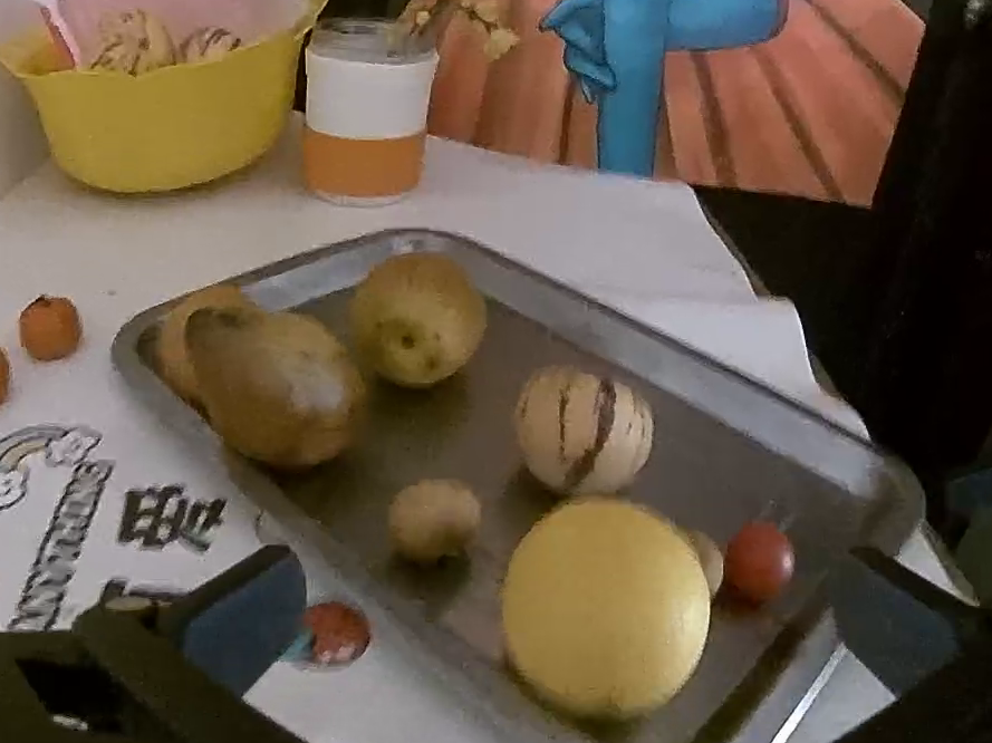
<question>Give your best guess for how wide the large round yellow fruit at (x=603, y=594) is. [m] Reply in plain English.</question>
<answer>The large round yellow fruit at (x=603, y=594) is approximately 0.054 meters in width.</answer>
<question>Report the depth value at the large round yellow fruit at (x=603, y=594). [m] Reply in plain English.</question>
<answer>In this image, the depth of the large round yellow fruit at (x=603, y=594) is roughly 0.200 meters.</answer>
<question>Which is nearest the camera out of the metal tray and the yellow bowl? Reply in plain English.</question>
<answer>The nearer to the camera, of the metal tray and the yellow bowl, is the metal tray.</answer>
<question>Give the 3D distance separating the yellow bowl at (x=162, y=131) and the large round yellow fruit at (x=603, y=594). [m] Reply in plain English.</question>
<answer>The Euclidean distance from the yellow bowl at (x=162, y=131) to the large round yellow fruit at (x=603, y=594) measures 0.373 meters.</answer>
